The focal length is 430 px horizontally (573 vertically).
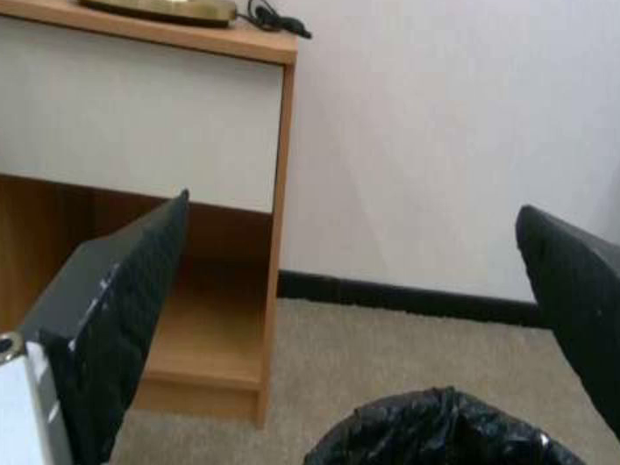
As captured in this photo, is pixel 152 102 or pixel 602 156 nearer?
pixel 152 102

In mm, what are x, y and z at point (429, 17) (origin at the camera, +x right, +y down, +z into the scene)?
(233, -316, 825)

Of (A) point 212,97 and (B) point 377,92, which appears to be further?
(B) point 377,92

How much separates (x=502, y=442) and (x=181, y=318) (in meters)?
0.54

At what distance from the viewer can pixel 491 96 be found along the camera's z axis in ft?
2.86

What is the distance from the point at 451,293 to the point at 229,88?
2.227 ft

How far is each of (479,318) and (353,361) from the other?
361 millimetres

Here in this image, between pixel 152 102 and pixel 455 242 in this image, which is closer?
pixel 152 102

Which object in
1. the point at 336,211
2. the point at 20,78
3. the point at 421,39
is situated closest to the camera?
the point at 20,78

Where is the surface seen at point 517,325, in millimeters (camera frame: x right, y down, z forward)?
(496, 167, 1016)

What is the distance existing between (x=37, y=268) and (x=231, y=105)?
15.79 inches

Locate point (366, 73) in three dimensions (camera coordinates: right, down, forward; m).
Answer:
(0.112, -0.239, 0.851)

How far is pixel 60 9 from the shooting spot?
1.577 feet

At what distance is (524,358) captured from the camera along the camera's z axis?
92.4 cm

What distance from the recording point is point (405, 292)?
0.98m

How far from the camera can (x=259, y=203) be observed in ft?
1.85

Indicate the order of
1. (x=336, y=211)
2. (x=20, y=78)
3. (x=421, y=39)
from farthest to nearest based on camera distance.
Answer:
(x=336, y=211), (x=421, y=39), (x=20, y=78)

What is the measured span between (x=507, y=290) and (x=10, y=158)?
0.97 m

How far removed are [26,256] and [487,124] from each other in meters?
0.85

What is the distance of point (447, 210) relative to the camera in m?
0.94

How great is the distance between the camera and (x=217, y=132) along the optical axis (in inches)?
20.99

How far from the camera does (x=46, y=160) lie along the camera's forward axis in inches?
21.11

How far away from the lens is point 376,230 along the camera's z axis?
94.6 cm
